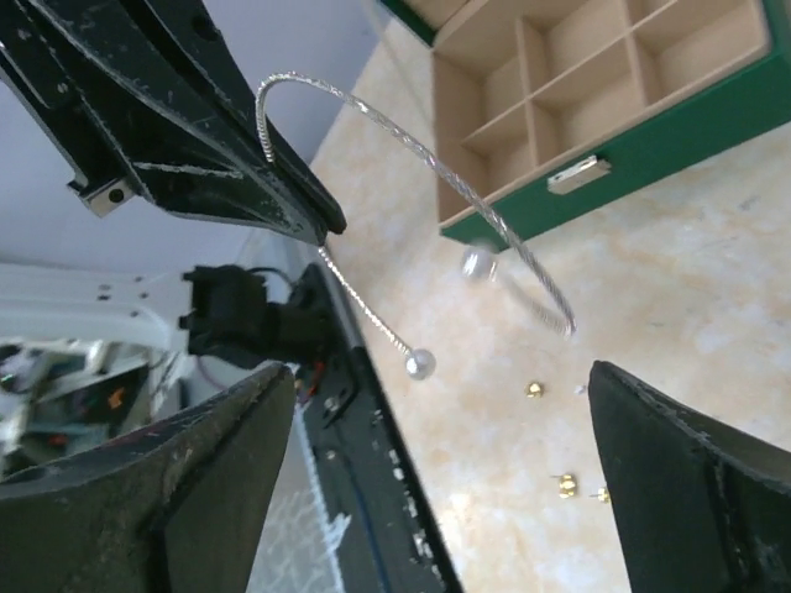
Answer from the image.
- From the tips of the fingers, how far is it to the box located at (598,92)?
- Around 29.6 cm
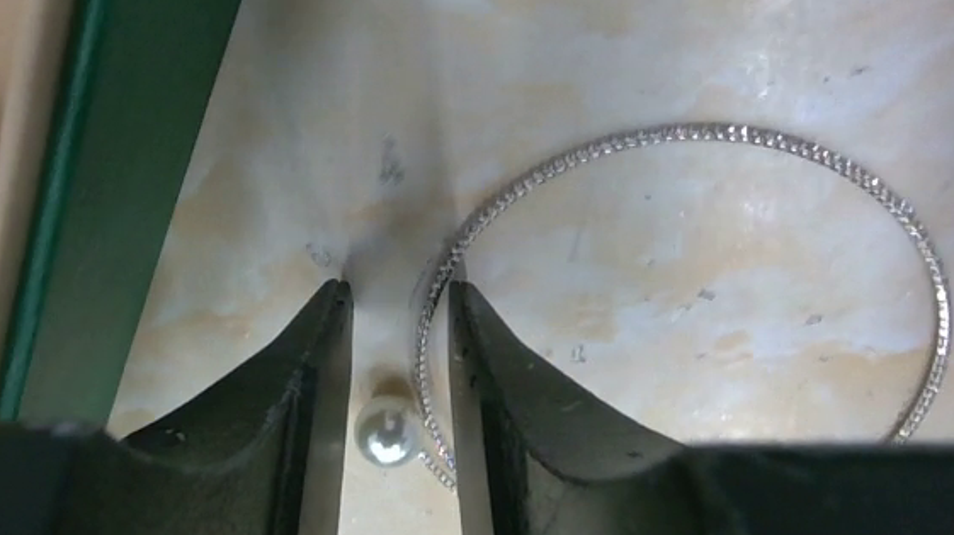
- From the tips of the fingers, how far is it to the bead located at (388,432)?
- Around 3.9 cm
